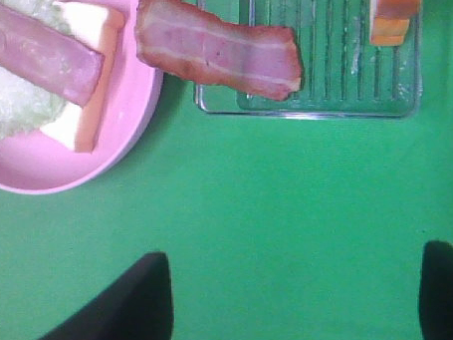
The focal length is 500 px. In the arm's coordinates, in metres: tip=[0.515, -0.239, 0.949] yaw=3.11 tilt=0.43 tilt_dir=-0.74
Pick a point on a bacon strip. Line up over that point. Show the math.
Bacon strip: pixel (184, 41)
Going straight down, the gripper lands at: (386, 176)
Gap right in the picture ≈ -0.111 m
Gap up in the picture ≈ 0.080 m
Picture right, in the arm's axes = (cos(yaw), sin(yaw)) = (cos(3.11), sin(3.11)) = (-1.000, 0.032)
Picture up, in the arm's axes = (-sin(yaw), cos(yaw)) = (-0.032, -1.000)
Move = gap right * picture right + gap up * picture up = -0.111 * (-1.000, 0.032) + 0.080 * (-0.032, -1.000) = (0.108, -0.084) m
New position = tip + move = (0.515, -0.239) + (0.108, -0.084) = (0.623, -0.323) m
Distance to move = sqrt(0.108^2 + (-0.084)^2) = 0.137 m
Lined up before the move (within 0.02 m)? 0.137 >= 0.02, so no
